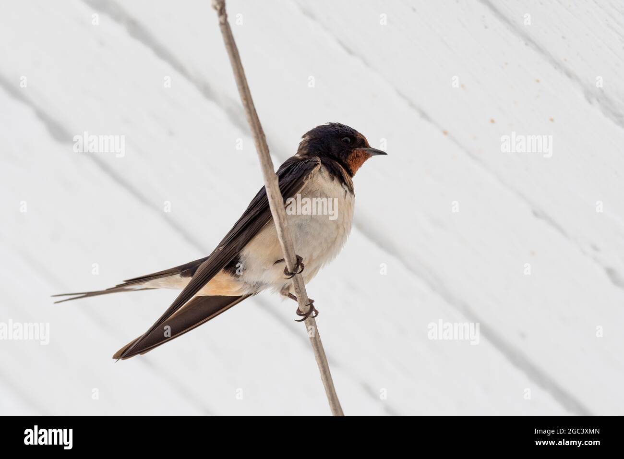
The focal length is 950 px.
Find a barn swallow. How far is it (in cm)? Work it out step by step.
Location: (261, 240)
Endpoints: (114, 357), (373, 148)
Apparent size = sqrt((373 - 114)**2 + (357 - 148)**2) = 333 px
True size ~ 14.7 cm
Distance from the camera = focal length * true size / apparent size = 950 * 14.7 / 333 = 41.9 cm
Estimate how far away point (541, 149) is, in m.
0.52
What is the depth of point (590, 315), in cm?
52.5
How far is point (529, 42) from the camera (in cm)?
52.9
